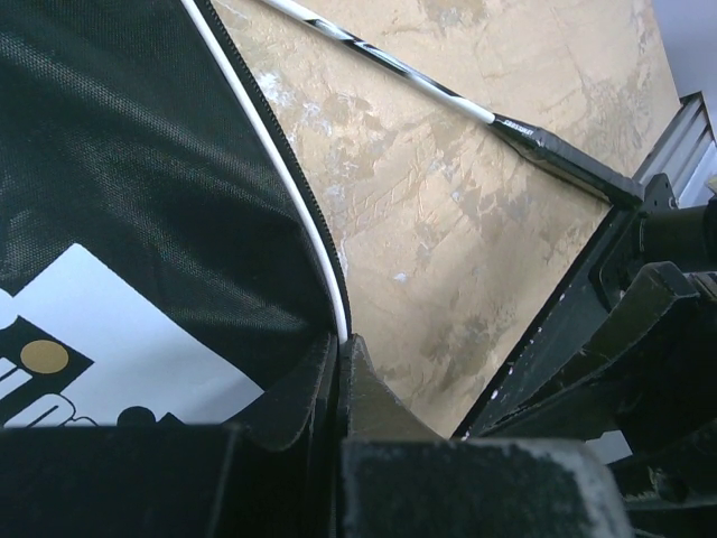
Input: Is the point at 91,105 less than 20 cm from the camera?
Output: yes
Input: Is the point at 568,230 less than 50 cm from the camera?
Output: yes
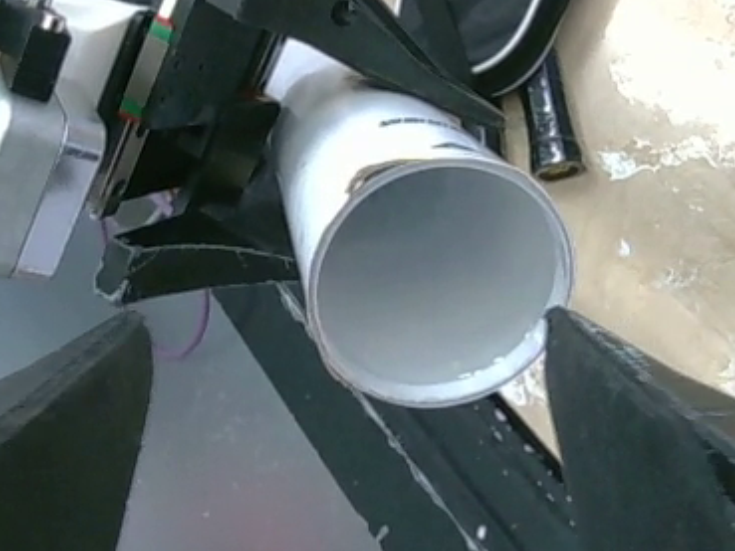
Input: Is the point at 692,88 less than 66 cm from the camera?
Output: yes
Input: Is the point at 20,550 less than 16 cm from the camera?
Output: yes
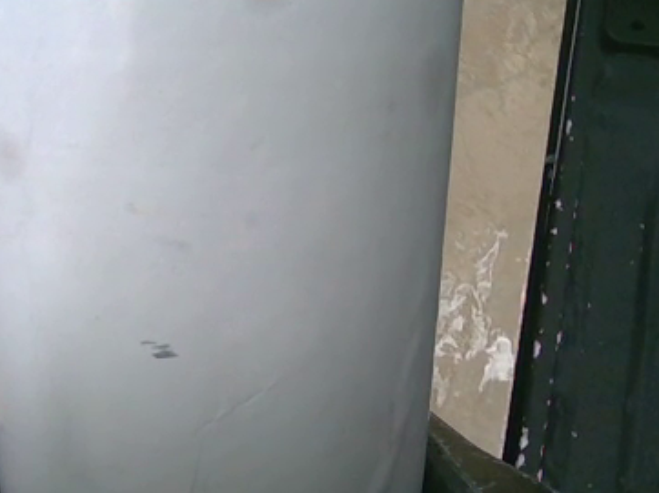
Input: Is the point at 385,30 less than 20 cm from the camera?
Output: yes
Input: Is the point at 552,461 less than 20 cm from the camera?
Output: no
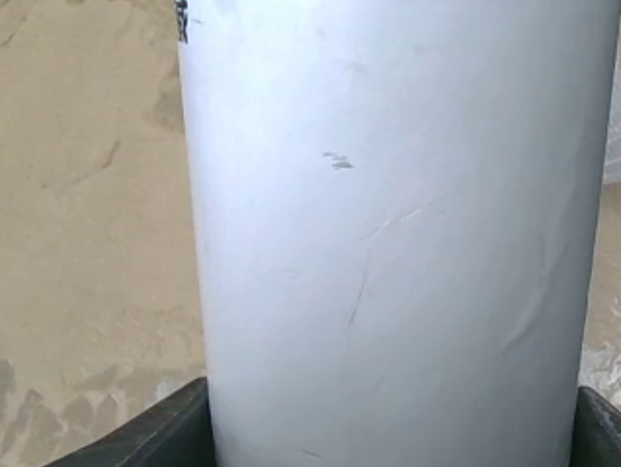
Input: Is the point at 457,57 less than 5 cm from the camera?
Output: no
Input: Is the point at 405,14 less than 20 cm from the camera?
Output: yes
